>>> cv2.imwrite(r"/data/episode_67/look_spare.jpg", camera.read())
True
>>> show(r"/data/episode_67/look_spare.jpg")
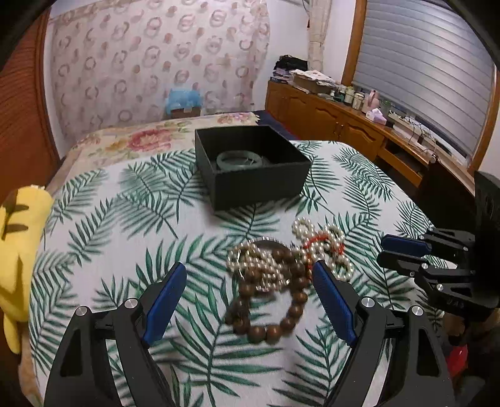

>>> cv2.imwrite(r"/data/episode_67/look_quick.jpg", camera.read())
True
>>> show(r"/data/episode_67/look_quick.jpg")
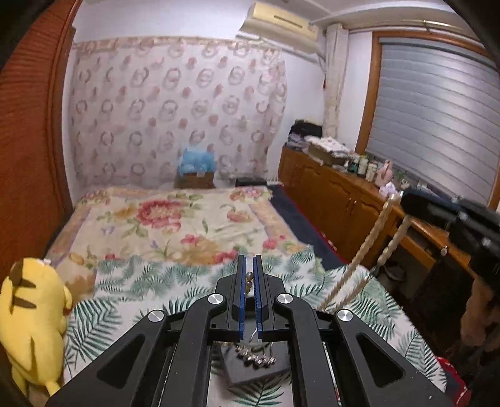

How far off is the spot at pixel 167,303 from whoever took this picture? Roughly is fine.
Approx. 295 millimetres.
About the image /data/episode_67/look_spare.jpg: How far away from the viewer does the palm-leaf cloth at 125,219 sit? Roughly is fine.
Approx. 204 millimetres.
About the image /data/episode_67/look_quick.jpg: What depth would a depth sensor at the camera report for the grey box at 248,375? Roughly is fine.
Approx. 207 millimetres.
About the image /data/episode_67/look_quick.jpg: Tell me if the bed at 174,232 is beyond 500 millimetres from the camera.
Yep.
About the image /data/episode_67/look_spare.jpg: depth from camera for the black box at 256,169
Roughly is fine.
Approx. 206 millimetres.
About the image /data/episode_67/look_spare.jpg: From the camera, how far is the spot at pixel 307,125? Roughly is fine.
Approx. 1619 millimetres.
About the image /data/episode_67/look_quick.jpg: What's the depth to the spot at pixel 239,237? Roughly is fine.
Approx. 952 millimetres.
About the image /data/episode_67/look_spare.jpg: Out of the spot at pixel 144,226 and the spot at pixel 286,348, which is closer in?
The spot at pixel 286,348.
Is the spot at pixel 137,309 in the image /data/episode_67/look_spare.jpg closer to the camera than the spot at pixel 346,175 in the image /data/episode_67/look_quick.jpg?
Yep.
